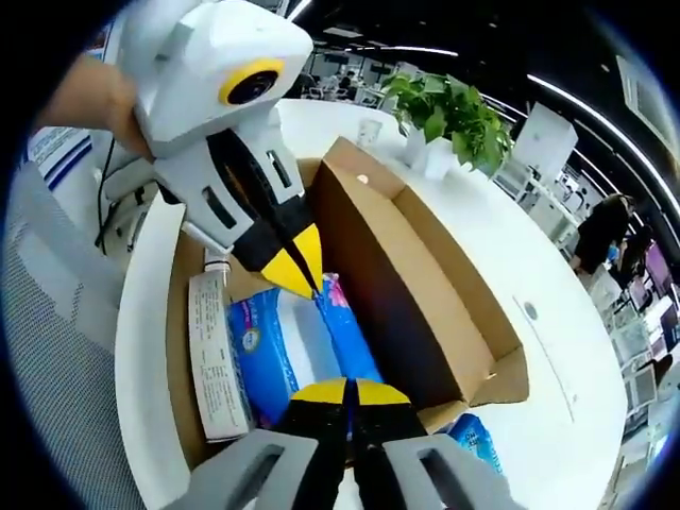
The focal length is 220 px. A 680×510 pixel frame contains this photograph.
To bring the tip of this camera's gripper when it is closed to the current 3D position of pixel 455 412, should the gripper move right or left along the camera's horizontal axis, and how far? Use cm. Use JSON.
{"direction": "right", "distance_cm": 4.8}

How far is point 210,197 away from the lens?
0.10 m

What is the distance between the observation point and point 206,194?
95mm

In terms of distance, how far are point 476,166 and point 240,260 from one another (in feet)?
2.05

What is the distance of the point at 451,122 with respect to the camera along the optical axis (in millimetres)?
391

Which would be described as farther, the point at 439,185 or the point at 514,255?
the point at 439,185

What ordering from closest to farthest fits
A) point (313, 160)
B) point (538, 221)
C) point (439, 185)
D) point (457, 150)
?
point (313, 160), point (457, 150), point (439, 185), point (538, 221)

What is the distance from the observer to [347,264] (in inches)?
8.42

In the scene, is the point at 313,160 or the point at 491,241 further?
the point at 491,241

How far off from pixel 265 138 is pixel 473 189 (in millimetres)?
722

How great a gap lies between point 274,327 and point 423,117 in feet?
1.76

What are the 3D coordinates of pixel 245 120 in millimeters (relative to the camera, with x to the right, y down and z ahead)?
(-58, -85, 94)

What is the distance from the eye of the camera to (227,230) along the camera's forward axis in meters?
0.10

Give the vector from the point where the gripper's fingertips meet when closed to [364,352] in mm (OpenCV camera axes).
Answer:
(-1, -1, 21)

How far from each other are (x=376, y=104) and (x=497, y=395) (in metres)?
5.74

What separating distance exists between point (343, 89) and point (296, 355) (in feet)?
19.35

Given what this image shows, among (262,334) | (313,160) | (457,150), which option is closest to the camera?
(262,334)

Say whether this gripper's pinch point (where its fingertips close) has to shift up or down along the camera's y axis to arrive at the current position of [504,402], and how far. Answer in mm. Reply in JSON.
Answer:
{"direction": "down", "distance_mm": 19}

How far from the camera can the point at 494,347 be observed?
0.713 ft

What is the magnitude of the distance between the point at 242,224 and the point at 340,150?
0.21 meters

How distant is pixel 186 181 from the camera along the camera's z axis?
83mm

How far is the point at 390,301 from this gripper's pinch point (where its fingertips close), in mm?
53

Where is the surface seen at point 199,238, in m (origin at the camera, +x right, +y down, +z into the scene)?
(-0.078, -0.018, 0.096)

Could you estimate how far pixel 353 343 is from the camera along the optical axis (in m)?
0.15

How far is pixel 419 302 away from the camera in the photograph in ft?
0.47

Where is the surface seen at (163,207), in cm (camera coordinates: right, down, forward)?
(-30.6, -10.8, 26.2)

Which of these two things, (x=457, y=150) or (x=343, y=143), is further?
(x=457, y=150)
